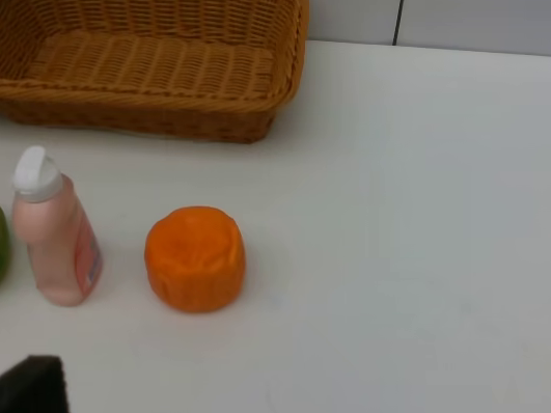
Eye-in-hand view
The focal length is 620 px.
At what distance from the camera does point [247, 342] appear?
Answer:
16.2 inches
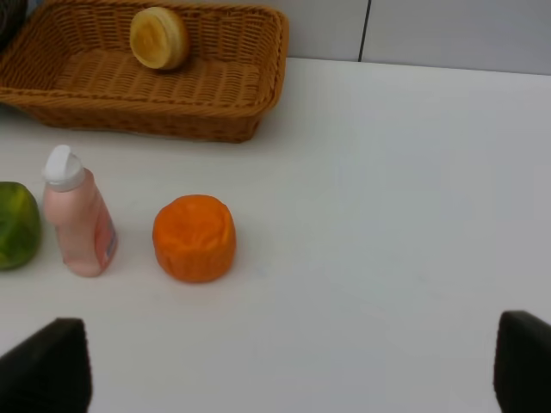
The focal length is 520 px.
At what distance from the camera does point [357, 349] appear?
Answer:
15.4 inches
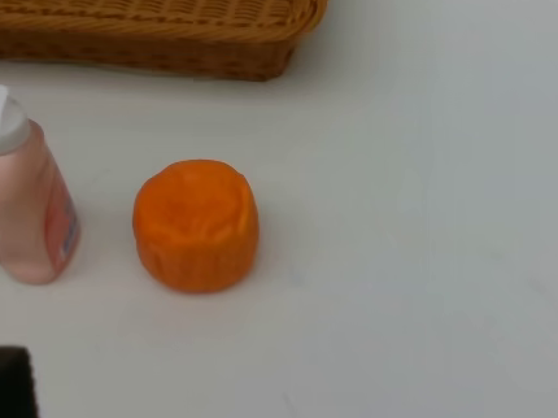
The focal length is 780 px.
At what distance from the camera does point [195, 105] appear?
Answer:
20.9 inches
